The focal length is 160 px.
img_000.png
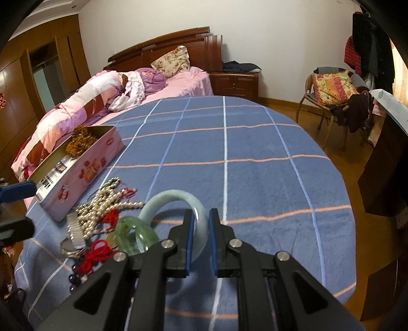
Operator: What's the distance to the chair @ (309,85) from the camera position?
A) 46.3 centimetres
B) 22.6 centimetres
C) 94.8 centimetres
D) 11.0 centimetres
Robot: C)
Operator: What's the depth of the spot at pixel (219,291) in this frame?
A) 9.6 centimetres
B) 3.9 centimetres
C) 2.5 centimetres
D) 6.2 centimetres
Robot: A)
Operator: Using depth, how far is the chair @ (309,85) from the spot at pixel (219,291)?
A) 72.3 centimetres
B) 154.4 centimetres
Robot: B)
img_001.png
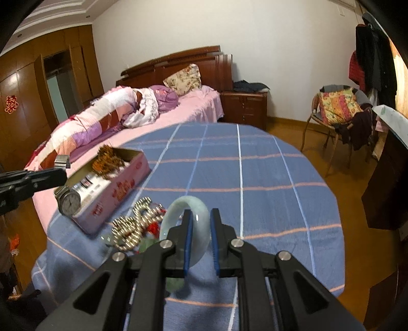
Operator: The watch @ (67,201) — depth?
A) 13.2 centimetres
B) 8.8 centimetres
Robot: A)
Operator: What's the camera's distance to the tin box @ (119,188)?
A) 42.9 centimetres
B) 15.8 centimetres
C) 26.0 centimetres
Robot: C)
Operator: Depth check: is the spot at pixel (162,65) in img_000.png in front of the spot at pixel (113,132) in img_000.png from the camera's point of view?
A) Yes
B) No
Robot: B)
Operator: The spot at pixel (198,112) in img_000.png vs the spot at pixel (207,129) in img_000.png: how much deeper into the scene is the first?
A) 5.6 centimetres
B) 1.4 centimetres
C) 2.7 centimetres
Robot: A)
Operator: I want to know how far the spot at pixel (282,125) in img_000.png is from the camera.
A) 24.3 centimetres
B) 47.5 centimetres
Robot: A)
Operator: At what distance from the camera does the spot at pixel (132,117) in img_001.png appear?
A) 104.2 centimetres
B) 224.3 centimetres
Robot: A)
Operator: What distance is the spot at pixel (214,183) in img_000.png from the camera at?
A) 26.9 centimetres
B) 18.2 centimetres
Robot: B)
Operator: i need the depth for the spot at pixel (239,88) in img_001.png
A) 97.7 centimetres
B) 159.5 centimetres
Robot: B)
